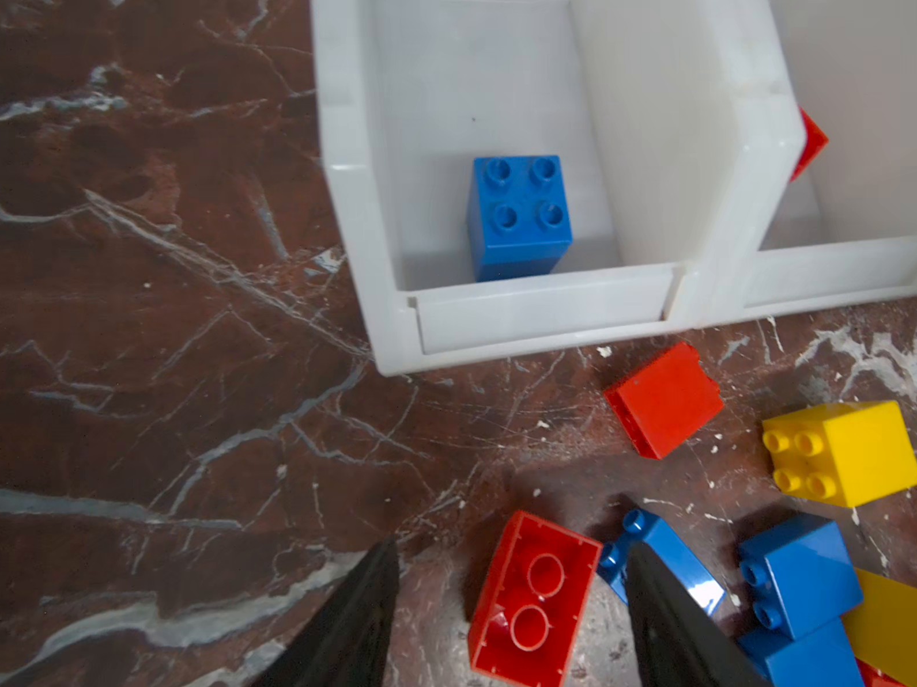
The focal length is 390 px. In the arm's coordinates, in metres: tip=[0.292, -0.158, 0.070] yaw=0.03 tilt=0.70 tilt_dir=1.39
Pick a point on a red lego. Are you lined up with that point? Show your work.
Red lego: pixel (664, 401)
Going straight down, the gripper lands at: (479, 515)
Gap right in the image ≈ 0.074 m
Gap up in the image ≈ 0.042 m
Image right, in the arm's axes = (cos(yaw), sin(yaw)) = (cos(0.03), sin(0.03)) = (1.000, 0.030)
Image up, in the arm's axes = (-sin(yaw), cos(yaw)) = (-0.030, 1.000)
Move = gap right × image right + gap up × image up = 0.074 × (1.000, 0.030) + 0.042 × (-0.030, 1.000) = (0.073, 0.044) m
Goal = tip + move = (0.292, -0.158) + (0.073, 0.044) = (0.365, -0.114) m
Distance to move = √(0.073² + 0.044²) = 0.085 m
Lined up (within 0.02 m)? 0.085 ≥ 0.02, so no
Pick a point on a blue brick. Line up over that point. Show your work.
Blue brick: pixel (795, 562)
Going straight down, the gripper lands at: (479, 515)
Gap right in the image ≈ 0.128 m
Gap up in the image ≈ -0.020 m
Image right, in the arm's axes = (cos(yaw), sin(yaw)) = (cos(0.03), sin(0.03)) = (1.000, 0.030)
Image up, in the arm's axes = (-sin(yaw), cos(yaw)) = (-0.030, 1.000)
Move = gap right × image right + gap up × image up = 0.128 × (1.000, 0.030) + (-0.020) × (-0.030, 1.000) = (0.129, -0.016) m
Goal = tip + move = (0.292, -0.158) + (0.129, -0.016) = (0.421, -0.174) m
Distance to move = √(0.129² + (-0.016)²) = 0.130 m
Already lined up (within 0.02 m)? 0.130 ≥ 0.02, so no
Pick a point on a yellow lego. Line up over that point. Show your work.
Yellow lego: pixel (841, 450)
Going straight down, the gripper lands at: (479, 515)
Gap right in the image ≈ 0.140 m
Gap up in the image ≈ 0.023 m
Image right, in the arm's axes = (cos(yaw), sin(yaw)) = (cos(0.03), sin(0.03)) = (1.000, 0.030)
Image up, in the arm's axes = (-sin(yaw), cos(yaw)) = (-0.030, 1.000)
Move = gap right × image right + gap up × image up = 0.140 × (1.000, 0.030) + 0.023 × (-0.030, 1.000) = (0.139, 0.027) m
Goal = tip + move = (0.292, -0.158) + (0.139, 0.027) = (0.431, -0.131) m
Distance to move = √(0.139² + 0.027²) = 0.142 m
Already lined up (within 0.02 m)? 0.142 ≥ 0.02, so no
